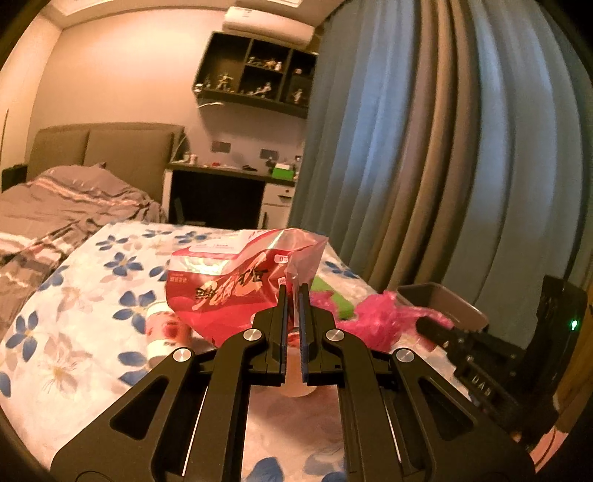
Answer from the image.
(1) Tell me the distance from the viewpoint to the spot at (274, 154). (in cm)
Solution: 208.1 centimeters
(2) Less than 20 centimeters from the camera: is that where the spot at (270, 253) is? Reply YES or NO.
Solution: YES
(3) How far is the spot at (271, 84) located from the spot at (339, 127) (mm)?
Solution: 1019 millimeters
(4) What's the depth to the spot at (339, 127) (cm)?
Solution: 111.1 centimeters
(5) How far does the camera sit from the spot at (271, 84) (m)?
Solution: 1.655 meters
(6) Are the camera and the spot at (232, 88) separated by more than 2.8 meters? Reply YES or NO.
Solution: NO
